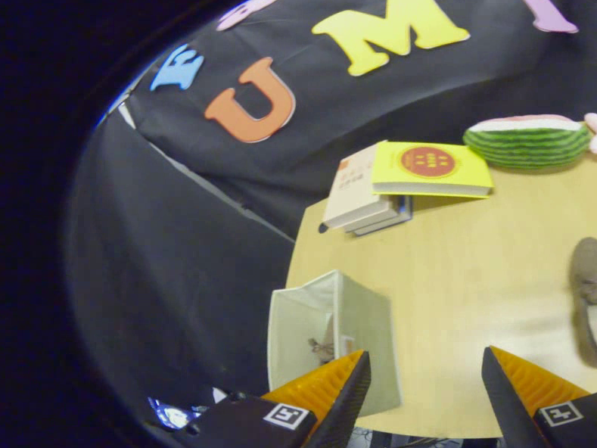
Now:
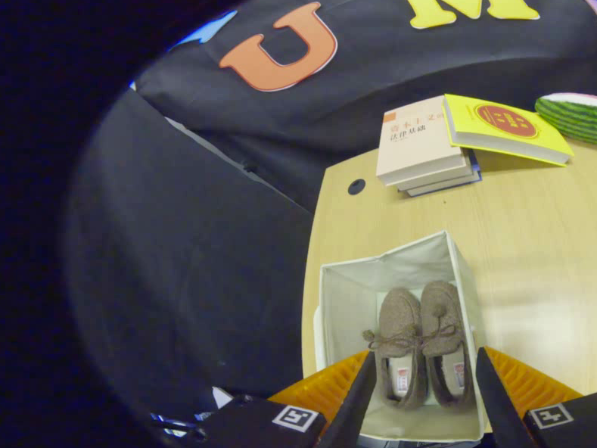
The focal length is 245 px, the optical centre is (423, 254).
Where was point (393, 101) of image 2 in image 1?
[352, 146]
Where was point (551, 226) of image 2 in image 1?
[464, 258]
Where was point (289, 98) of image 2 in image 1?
[267, 148]
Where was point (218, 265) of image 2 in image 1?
[221, 286]
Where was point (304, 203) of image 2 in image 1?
[294, 235]
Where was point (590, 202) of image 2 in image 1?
[509, 231]
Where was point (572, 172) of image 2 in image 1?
[494, 202]
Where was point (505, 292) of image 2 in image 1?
[414, 317]
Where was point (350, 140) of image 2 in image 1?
[323, 183]
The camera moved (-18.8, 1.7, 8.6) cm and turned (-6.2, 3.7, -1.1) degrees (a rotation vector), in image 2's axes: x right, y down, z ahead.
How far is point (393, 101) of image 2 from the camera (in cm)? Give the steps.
Match in image 1: (352, 146)
Lens distortion: too large to triangulate
Depth by eye ≈ 54.1 cm
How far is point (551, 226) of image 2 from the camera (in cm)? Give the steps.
Match in image 1: (464, 258)
Lens distortion: too large to triangulate
Depth by eye ≈ 40.7 cm
